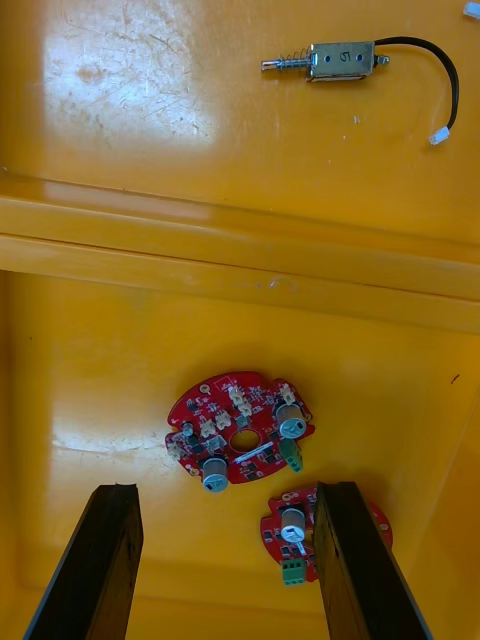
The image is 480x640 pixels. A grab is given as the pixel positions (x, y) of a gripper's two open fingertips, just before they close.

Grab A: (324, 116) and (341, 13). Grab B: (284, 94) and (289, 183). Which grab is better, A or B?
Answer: A

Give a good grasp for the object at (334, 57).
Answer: [[313, 107], [316, 24]]

